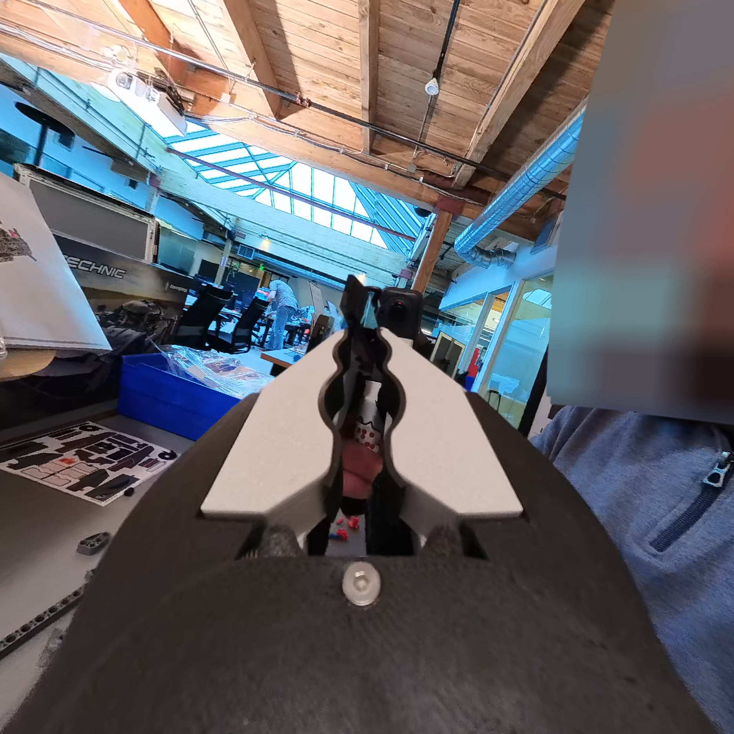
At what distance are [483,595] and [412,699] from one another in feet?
0.054

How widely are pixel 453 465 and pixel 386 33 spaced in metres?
3.842

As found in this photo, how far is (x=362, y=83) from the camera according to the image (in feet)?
9.543

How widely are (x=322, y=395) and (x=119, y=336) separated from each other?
2.024ft

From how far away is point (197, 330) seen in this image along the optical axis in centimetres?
253.2

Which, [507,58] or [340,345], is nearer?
[340,345]

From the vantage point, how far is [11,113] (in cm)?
479.4

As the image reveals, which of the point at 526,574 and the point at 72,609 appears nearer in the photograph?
the point at 526,574

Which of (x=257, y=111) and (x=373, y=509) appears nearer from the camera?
(x=373, y=509)

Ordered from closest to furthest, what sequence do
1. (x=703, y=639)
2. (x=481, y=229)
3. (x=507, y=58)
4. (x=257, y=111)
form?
(x=703, y=639) → (x=507, y=58) → (x=481, y=229) → (x=257, y=111)

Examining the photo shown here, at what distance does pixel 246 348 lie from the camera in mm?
3648

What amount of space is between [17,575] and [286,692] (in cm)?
36.3

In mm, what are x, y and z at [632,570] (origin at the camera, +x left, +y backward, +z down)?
(-198, -240, 152)

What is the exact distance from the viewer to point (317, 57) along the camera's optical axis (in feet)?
10.338

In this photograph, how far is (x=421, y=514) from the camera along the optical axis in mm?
68

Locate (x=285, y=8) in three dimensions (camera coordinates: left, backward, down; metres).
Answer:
(0.718, -2.745, -3.146)

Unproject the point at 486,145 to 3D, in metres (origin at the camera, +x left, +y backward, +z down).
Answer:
(-1.188, -3.143, -2.203)

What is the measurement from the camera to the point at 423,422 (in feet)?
0.277

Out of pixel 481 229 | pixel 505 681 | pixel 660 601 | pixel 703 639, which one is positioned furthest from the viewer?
pixel 481 229

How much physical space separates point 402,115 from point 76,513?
4445 mm

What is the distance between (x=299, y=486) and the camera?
68 millimetres

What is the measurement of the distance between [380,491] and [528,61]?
319.0 centimetres

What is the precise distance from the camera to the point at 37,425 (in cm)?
43.6
